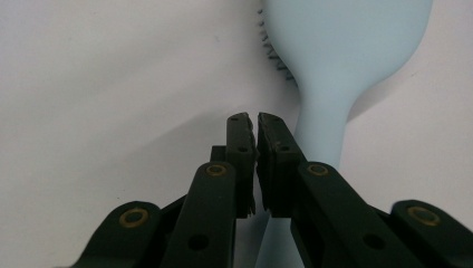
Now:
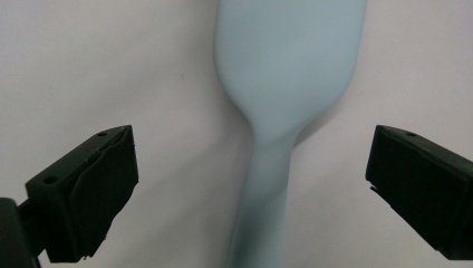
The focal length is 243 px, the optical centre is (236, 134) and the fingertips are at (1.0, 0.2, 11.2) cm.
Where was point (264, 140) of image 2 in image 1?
[320, 100]
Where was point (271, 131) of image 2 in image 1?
[328, 90]
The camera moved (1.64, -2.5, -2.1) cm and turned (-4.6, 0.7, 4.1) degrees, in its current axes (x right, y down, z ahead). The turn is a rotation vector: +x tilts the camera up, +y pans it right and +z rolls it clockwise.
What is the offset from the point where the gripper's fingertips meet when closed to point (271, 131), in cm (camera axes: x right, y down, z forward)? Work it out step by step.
Same point in image 1: (328, 90)
Lens distortion: small
Without the rotation = (328, 90) rotated by (4.6, -0.7, -4.1) degrees = (322, 63)
Shift in y = 63 - 131 = -68 px
Pixels from centre = 63 - 134 = -71 px
Depth = (focal length * move down - pixels from centre * move ahead) / shift = (243 * (-2.5) - (-71) * (-2.1)) / (-68) = (-607.5 - 149.1) / (-68) = -756.6 / (-68) = 11.1 cm
Right of the camera = (x - centre x) * depth / focal length = (271 - 236) * 11.1 / 243 = 1.6 cm
Down from the camera = (y - centre y) * depth / focal length = (131 - 134) * 11.1 / 243 = -0.1 cm
Offset = (right, down, depth) - fingertips = (1.6, -0.1, 11.1) - (1.0, 0.2, 11.2) = (0.6, -0.3, -0.1) cm
Is that point where the fingertips would close? yes
